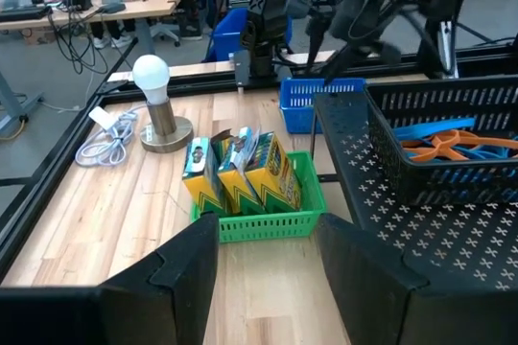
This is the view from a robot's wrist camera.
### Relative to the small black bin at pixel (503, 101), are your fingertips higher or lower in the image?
Lower

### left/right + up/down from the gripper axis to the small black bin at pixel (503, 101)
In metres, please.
Right by 0.236 metres, up by 0.022 metres

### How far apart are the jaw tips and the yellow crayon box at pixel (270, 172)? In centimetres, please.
24.2 centimetres

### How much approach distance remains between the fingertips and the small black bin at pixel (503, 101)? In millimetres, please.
202 millimetres

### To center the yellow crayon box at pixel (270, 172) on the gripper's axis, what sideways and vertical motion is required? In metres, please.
Right by 0.021 metres, down by 0.060 metres

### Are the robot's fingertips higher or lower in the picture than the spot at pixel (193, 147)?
Lower

